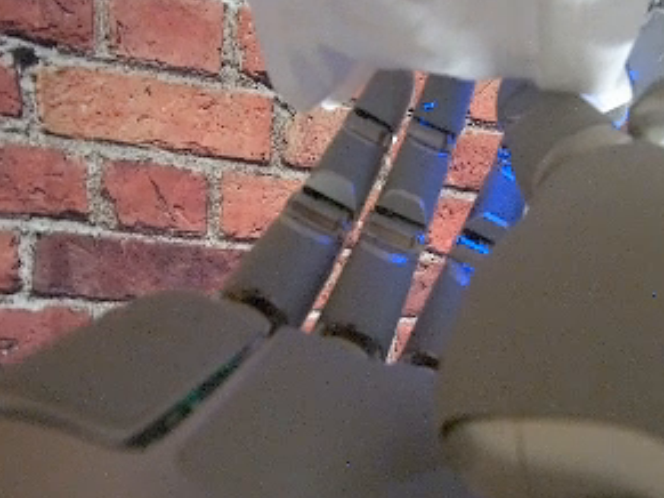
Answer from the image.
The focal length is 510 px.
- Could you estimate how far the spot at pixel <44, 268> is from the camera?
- ~53.9 cm.
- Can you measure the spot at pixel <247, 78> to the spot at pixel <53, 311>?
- ~26.5 cm.
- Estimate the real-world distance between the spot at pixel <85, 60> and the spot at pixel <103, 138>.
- ~5.9 cm.
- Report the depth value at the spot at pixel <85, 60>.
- ~49.2 cm.
